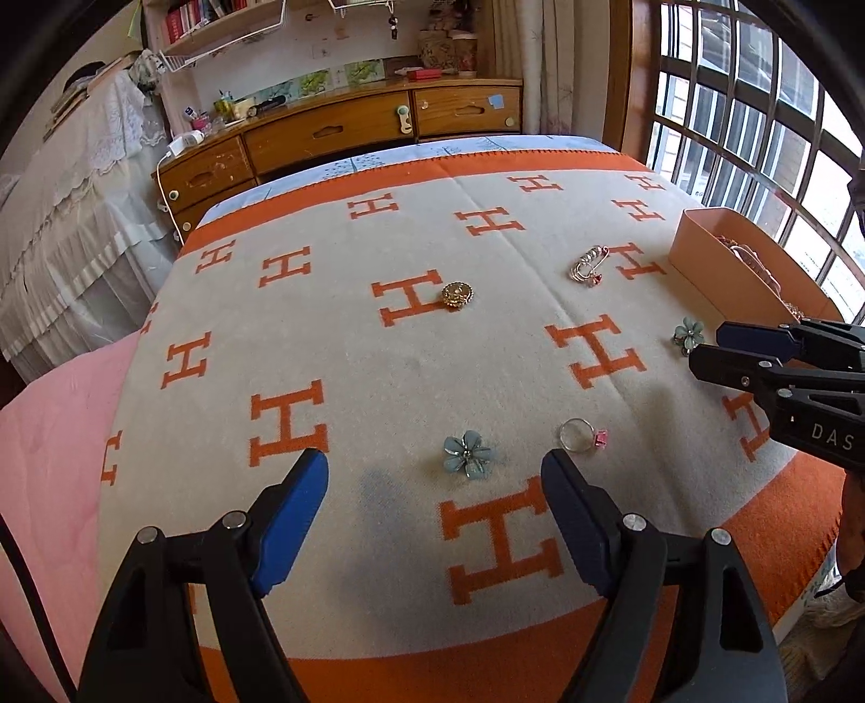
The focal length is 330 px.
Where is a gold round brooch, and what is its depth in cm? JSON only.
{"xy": [458, 295], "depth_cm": 19.8}
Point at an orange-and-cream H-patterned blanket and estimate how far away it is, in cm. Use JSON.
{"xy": [411, 368], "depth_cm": 17.4}
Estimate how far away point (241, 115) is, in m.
0.825
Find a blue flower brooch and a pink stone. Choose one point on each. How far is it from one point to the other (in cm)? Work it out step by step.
Blue flower brooch: pixel (467, 455), depth ≈ 14.2 cm
Pink stone: pixel (582, 436), depth ≈ 14.2 cm
Gap in the image plane ≈ 5.5 cm
Depth gap = 14.2 − 14.2 = 0.0 cm
Straight-line distance = √(gap in the image plane² + depth gap²) = √(5.5² + 0.0²) = 5.5 cm
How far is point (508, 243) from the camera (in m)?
0.236
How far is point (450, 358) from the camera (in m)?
0.176
